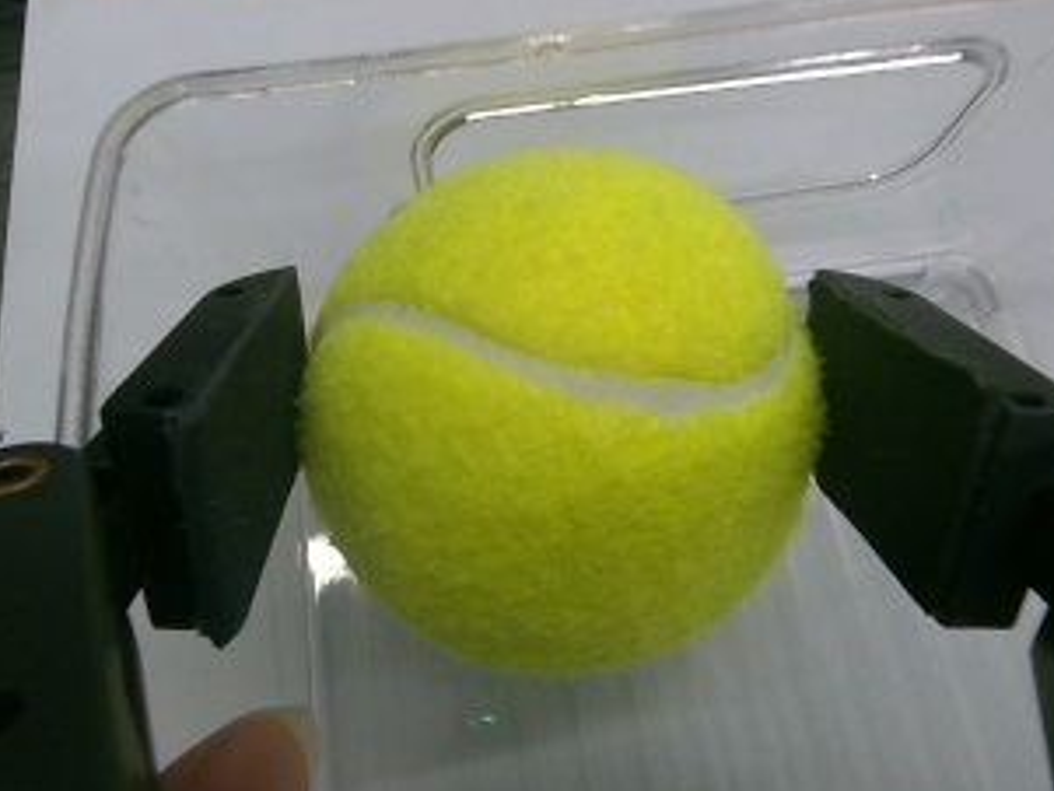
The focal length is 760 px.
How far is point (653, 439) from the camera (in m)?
0.066
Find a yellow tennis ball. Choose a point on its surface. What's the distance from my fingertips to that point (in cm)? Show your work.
Where the fingertips would meet: at (537, 356), depth ≈ 10.8 cm
Yellow tennis ball: at (558, 404), depth ≈ 6.6 cm
Ahead = object depth − fingertip depth = 6.6 − 10.8 = -4.2 cm
Right of the fingertips ≈ 0.0 cm
Down from the fingertips ≈ 0.6 cm
Distance = √(ahead² + right² + down²) = √((-4.2)² + 0.0² + 0.6²) = 4.2 cm
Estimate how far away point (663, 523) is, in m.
0.069
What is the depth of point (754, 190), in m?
0.170
